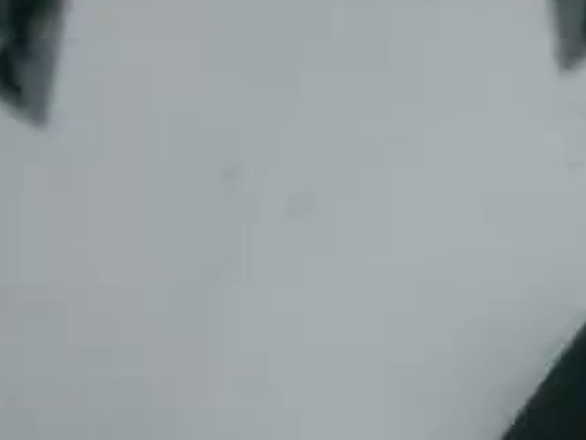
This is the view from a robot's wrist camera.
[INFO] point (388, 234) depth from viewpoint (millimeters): 220
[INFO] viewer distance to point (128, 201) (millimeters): 222
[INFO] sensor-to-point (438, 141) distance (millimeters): 216
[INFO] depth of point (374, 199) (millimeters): 219
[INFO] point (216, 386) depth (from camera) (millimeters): 227
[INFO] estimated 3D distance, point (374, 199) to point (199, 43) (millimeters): 58
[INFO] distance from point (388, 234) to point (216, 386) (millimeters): 59
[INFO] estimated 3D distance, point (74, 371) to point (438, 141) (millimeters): 109
